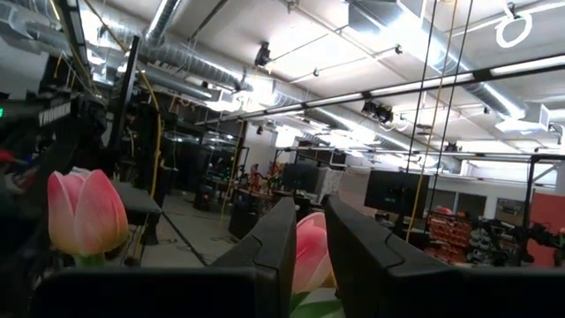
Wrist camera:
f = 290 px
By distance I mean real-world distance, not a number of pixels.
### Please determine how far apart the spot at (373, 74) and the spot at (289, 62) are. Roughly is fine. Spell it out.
One hundred twenty-four centimetres

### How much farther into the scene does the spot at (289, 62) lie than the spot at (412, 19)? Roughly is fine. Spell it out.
One hundred ninety-three centimetres

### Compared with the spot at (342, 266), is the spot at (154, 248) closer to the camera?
No

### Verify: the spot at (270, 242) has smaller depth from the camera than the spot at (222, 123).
Yes

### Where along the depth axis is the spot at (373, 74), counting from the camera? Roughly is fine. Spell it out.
Four hundred six centimetres

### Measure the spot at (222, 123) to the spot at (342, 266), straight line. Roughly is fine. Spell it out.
Five hundred sixty centimetres

